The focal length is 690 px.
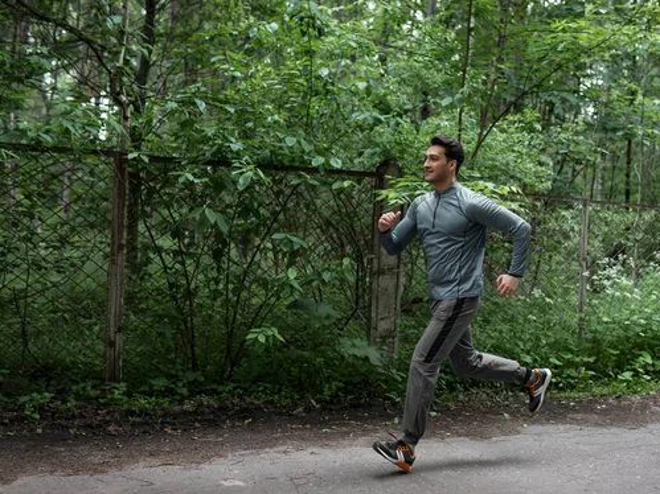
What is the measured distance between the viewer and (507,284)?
4423 mm

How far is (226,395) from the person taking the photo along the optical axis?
225 inches

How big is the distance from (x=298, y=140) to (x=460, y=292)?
6.45 ft

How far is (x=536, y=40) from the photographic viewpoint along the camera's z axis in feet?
21.1

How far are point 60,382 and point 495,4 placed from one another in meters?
5.14

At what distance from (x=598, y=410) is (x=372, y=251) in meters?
2.53

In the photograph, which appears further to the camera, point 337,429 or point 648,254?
point 648,254

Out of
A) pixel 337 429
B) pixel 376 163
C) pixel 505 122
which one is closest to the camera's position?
pixel 337 429

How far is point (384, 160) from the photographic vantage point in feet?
19.8

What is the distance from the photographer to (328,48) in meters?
6.19

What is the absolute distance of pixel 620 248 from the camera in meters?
8.10

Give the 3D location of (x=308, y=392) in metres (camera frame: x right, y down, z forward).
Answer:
(-0.18, 1.25, 5.90)

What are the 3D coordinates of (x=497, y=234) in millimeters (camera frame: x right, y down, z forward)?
(1693, -127, 6903)

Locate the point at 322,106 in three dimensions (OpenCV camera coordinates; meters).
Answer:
(-0.07, -1.23, 6.04)

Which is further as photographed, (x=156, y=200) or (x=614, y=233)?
(x=614, y=233)

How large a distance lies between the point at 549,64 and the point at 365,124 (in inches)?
78.0

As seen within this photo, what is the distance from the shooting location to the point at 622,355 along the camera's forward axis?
742 centimetres

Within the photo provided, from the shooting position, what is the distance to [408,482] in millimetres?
4139

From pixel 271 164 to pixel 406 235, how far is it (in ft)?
4.68

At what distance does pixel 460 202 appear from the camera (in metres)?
4.56

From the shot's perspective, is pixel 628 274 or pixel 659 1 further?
pixel 628 274

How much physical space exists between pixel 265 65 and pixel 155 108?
4.20 ft

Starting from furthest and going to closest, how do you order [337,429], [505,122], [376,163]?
[505,122], [376,163], [337,429]
